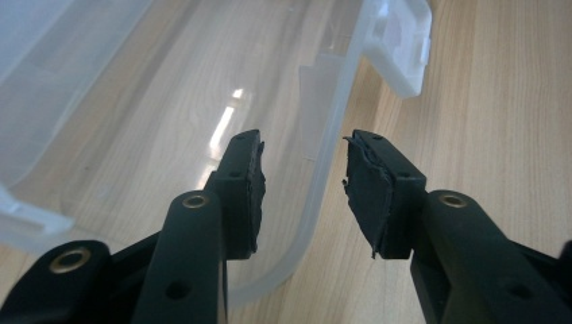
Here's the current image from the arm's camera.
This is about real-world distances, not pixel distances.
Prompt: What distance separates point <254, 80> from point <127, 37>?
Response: 134 millimetres

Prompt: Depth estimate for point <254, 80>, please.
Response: 239 millimetres

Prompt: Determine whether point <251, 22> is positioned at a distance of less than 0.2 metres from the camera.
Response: No

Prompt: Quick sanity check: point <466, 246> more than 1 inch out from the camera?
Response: Yes

